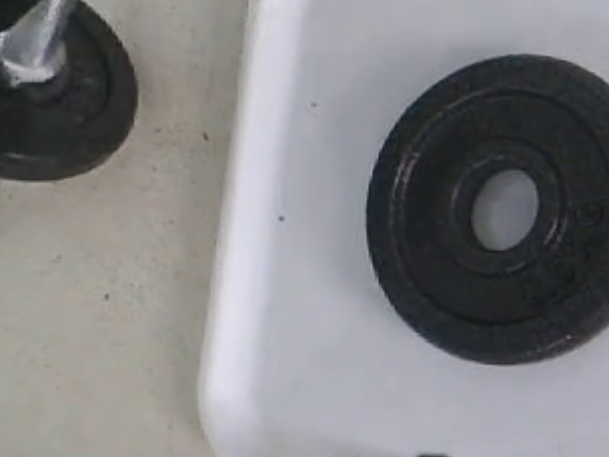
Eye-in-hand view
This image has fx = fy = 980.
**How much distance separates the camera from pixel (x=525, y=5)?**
30.7 centimetres

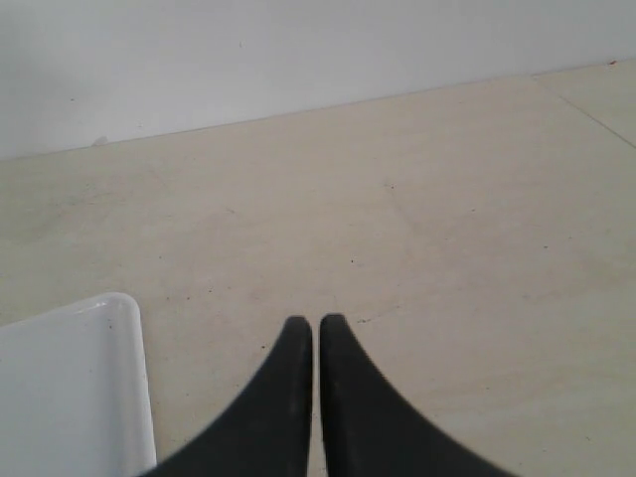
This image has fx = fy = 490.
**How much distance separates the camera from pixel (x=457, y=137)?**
56.6 centimetres

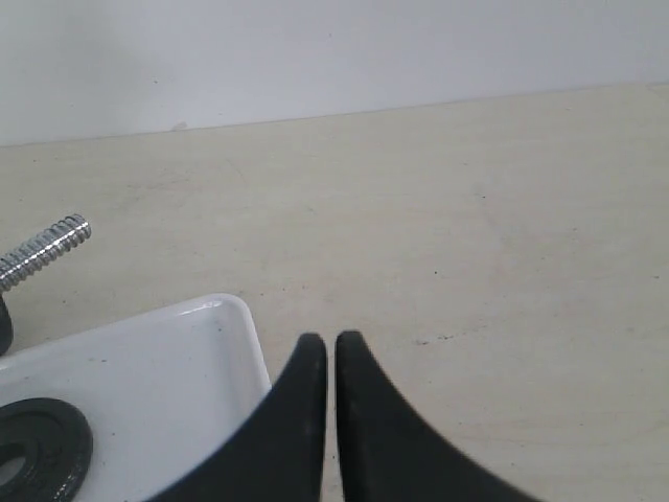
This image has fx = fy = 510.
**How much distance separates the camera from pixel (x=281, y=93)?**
66.5 centimetres

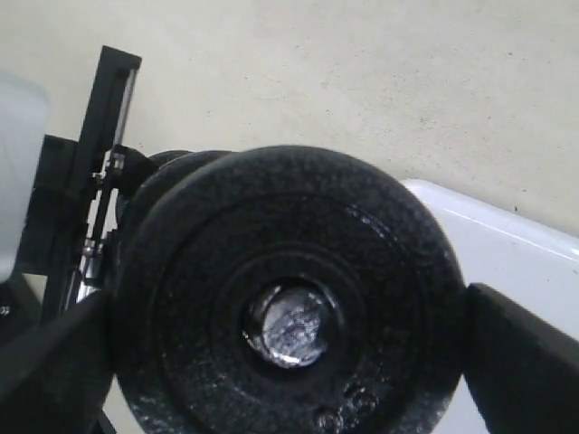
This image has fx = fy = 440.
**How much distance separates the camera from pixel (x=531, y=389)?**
7.6 centimetres

